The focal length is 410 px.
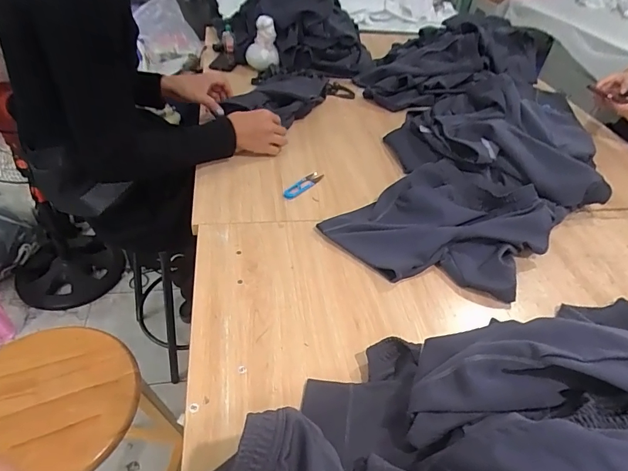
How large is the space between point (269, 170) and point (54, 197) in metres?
0.42

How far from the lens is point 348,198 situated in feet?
3.53

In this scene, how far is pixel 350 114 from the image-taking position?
1.10 meters

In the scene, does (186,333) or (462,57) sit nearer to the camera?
(462,57)

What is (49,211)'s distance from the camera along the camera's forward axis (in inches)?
61.23

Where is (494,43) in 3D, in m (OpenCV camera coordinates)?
(0.578, -0.614, 1.304)

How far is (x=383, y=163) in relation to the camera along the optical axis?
105.4cm

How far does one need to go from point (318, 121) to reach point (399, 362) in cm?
70.3

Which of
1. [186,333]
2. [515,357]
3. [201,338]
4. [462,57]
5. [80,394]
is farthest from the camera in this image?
[186,333]

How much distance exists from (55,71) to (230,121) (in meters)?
0.53

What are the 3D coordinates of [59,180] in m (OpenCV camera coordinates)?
(-0.477, -0.104, 0.763)

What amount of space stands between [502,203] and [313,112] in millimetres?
550

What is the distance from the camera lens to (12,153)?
1.14 meters

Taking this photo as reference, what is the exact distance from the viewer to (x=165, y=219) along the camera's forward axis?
913 mm

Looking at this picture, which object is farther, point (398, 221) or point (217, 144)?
point (217, 144)

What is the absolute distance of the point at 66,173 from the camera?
2.507 ft

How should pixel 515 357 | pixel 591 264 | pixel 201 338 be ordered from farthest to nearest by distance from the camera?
1. pixel 591 264
2. pixel 201 338
3. pixel 515 357

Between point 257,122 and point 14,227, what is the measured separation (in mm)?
1137

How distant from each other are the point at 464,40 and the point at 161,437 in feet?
4.68

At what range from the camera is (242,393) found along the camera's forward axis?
0.52 metres

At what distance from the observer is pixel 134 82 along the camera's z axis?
3.022 ft

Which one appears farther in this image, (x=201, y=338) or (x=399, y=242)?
(x=399, y=242)

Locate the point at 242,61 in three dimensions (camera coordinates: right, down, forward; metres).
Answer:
(-0.231, -0.560, 1.310)
